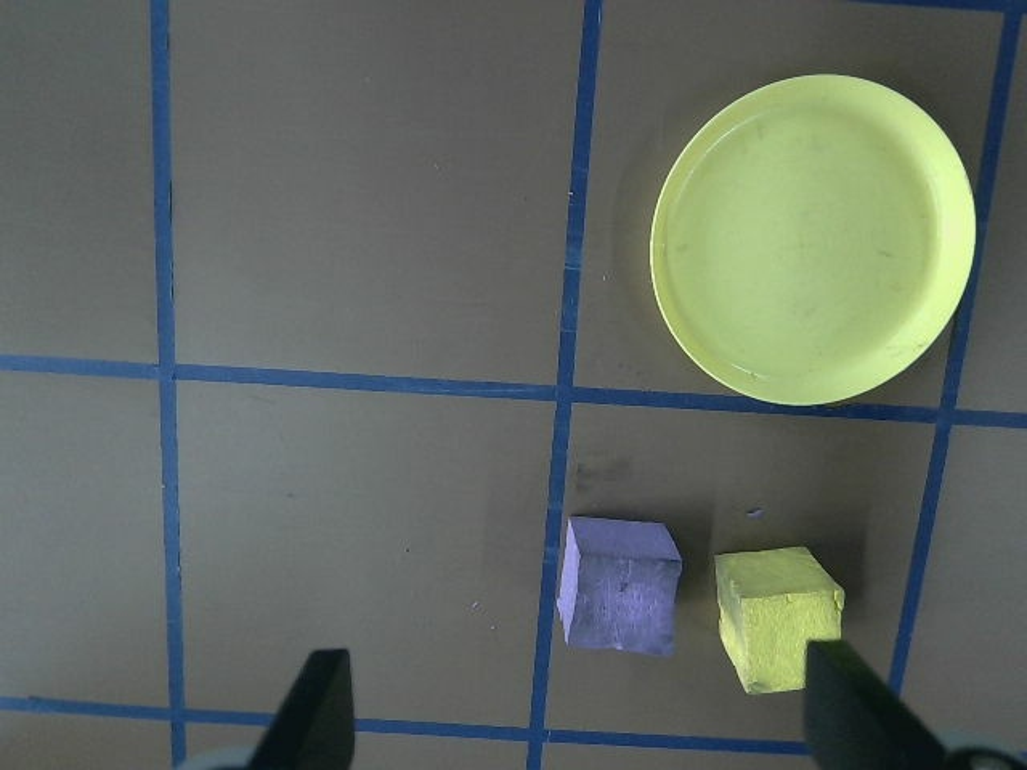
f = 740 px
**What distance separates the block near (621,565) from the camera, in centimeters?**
Maybe 41.9 centimeters.

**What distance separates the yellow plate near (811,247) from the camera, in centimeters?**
Maybe 43.5 centimeters.

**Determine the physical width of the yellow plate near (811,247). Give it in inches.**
7.1 inches or so.

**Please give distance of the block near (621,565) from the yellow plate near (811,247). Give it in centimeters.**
The distance is about 21.5 centimeters.

